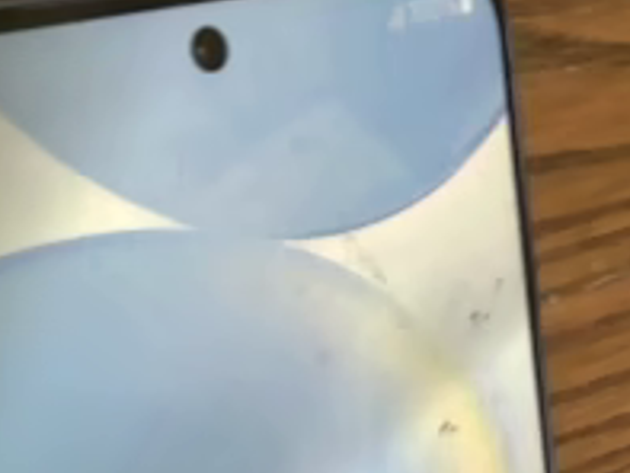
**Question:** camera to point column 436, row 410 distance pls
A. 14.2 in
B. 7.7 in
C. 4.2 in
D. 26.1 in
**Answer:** C

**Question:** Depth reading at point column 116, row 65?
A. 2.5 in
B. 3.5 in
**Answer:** B

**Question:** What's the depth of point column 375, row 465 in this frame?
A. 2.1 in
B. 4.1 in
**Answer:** B

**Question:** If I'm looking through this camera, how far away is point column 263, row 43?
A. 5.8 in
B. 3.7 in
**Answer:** B

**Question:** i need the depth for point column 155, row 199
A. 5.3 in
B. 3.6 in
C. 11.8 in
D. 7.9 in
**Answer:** B

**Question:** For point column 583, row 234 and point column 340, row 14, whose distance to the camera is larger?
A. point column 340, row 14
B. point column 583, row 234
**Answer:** B

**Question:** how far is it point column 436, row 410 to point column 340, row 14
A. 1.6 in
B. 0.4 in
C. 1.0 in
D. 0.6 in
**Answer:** A

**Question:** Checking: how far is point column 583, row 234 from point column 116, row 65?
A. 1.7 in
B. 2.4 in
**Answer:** B

